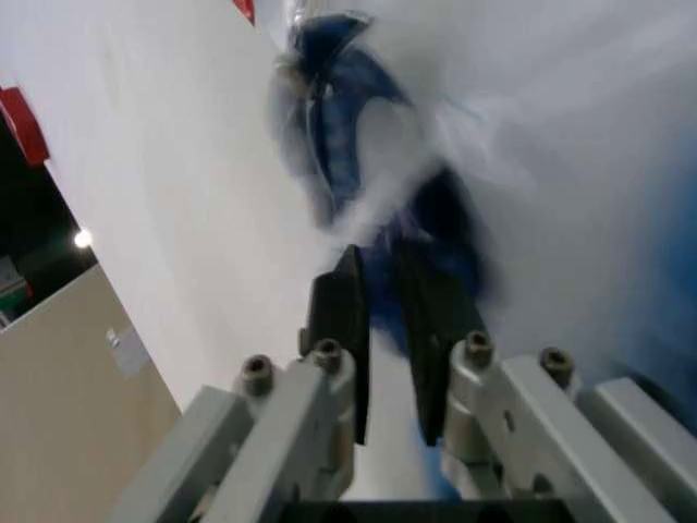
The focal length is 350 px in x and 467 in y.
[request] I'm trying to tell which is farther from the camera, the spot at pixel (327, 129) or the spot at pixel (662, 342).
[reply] the spot at pixel (327, 129)
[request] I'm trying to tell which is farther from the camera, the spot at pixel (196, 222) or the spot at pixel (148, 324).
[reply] the spot at pixel (148, 324)
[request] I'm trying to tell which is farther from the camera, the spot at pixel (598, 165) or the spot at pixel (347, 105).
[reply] the spot at pixel (347, 105)
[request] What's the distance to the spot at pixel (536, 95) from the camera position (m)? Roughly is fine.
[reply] 0.10m
